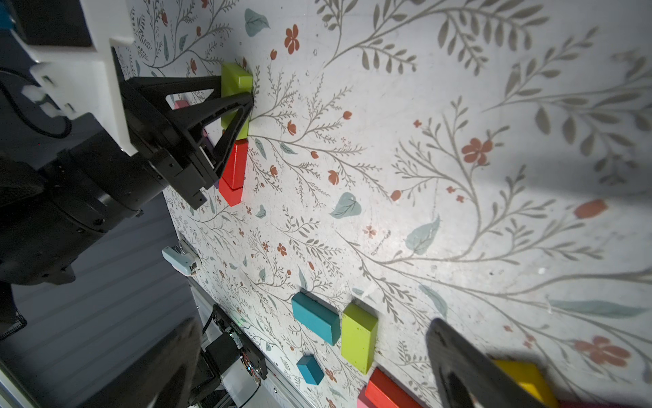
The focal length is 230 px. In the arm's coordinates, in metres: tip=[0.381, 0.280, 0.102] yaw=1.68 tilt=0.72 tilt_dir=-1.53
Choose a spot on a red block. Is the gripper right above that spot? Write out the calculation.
Red block: pixel (239, 162)
Where the gripper would land: (406, 234)
Error right in the picture: about -0.188 m
Error up in the picture: about 0.016 m
Picture right, in the arm's axes = (cos(yaw), sin(yaw)) = (cos(1.68), sin(1.68)) = (-0.109, 0.994)
Picture up, in the arm's axes = (-sin(yaw), cos(yaw)) = (-0.994, -0.109)
Move = error right * picture right + error up * picture up = -0.188 * (-0.109, 0.994) + 0.016 * (-0.994, -0.109) = (0.005, -0.189) m
New position = tip + move = (0.381, 0.280) + (0.005, -0.189) = (0.386, 0.091) m
Length of the move = sqrt(0.005^2 + (-0.189)^2) = 0.189 m
Lined up (within 0.02 m)? 0.189 >= 0.02, so no
